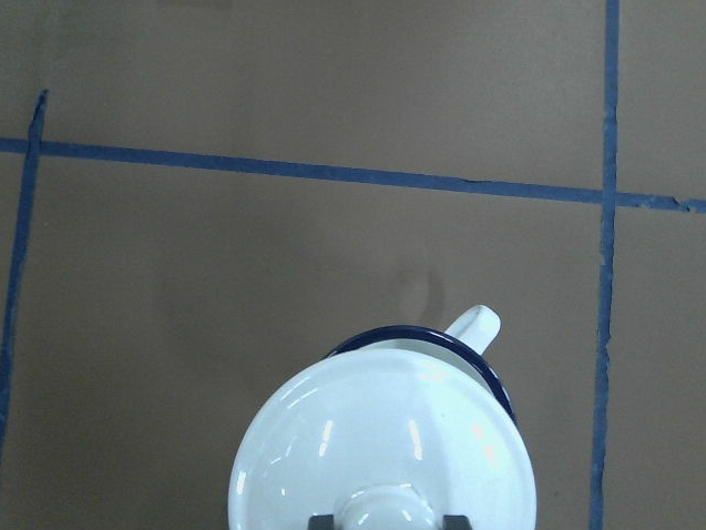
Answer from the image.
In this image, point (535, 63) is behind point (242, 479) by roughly 19.8cm.
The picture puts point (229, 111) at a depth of 35.9cm.
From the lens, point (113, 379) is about 34.4cm away.
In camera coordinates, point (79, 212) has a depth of 35.1cm.
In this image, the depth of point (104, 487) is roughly 33.8cm.
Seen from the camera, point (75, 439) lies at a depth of 34.0cm.
